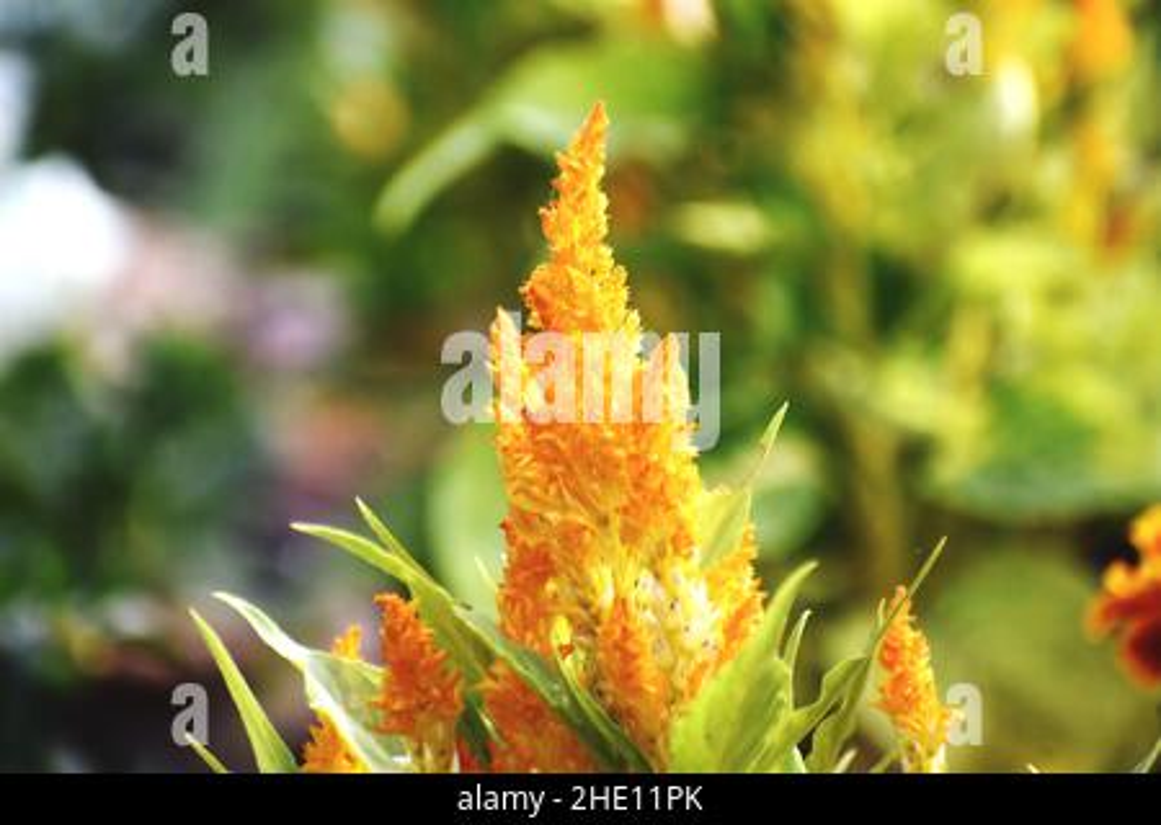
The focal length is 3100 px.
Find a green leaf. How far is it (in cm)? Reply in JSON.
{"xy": [486, 645], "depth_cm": 56.1}
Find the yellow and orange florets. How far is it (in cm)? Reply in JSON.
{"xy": [605, 498], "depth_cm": 54.0}
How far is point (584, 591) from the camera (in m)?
0.547
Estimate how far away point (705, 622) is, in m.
0.547
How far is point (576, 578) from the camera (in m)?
0.547
